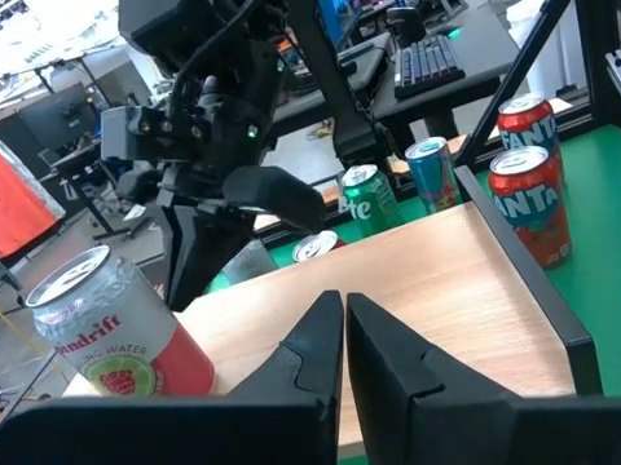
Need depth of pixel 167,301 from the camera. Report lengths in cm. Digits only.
29.4
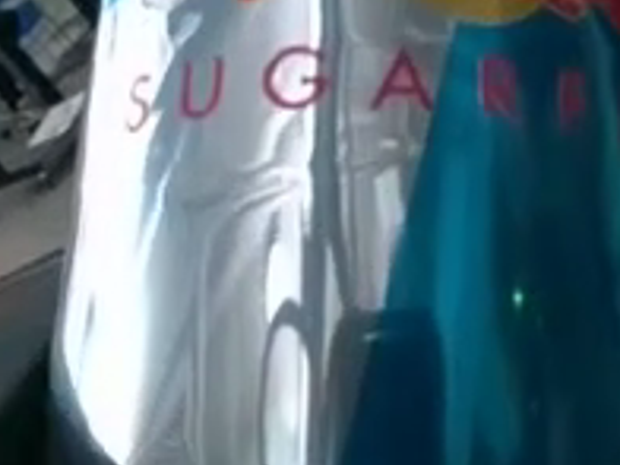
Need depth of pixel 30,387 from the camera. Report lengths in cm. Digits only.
7.8
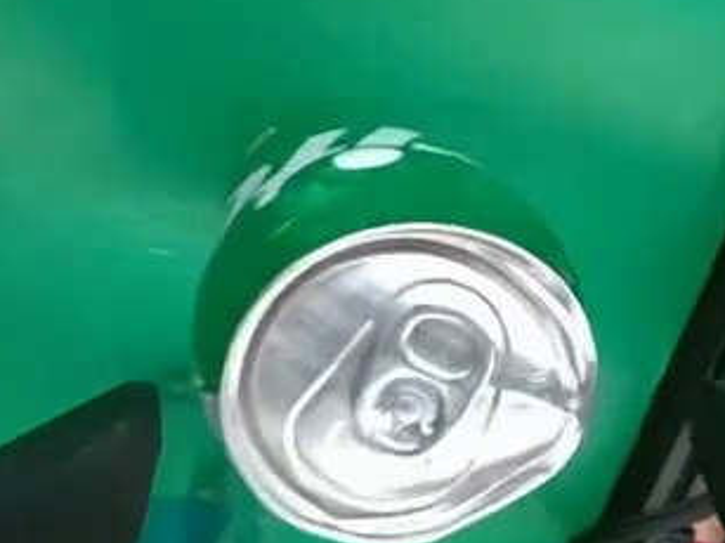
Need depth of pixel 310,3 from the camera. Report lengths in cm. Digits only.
21.3
